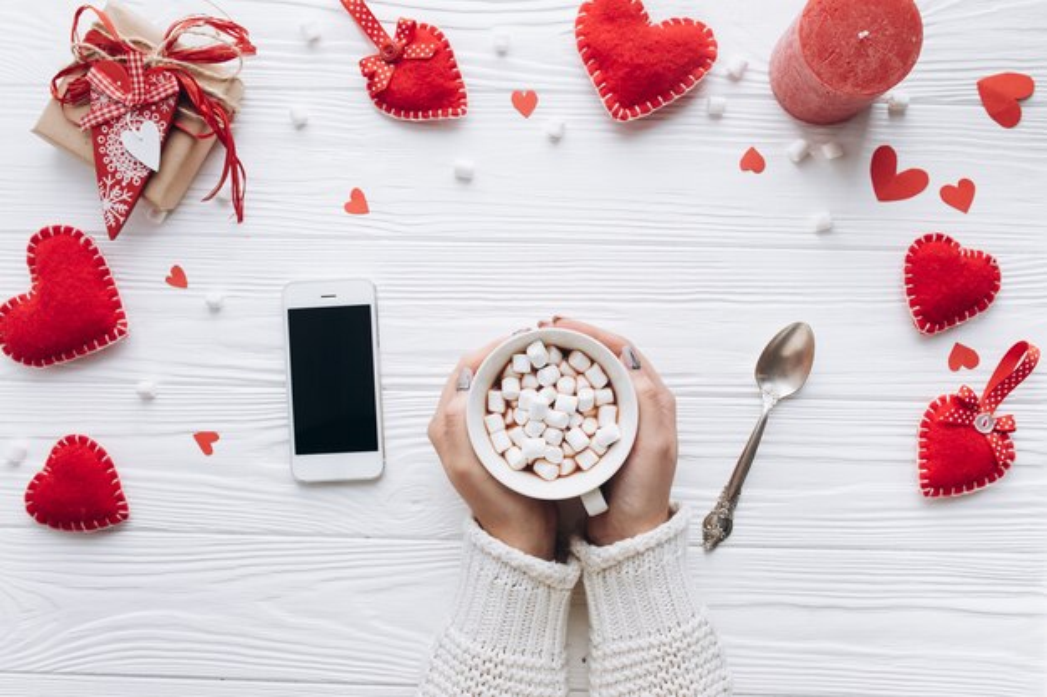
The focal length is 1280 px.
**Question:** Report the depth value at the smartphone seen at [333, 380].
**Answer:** 79.1 cm.

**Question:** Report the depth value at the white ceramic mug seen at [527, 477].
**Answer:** 73.3 cm.

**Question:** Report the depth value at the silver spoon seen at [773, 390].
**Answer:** 78.9 cm.

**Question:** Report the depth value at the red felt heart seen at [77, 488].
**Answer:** 79.6 cm.

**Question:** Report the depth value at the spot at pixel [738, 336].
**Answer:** 79.6 cm.

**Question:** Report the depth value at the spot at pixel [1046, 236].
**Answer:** 79.5 cm.

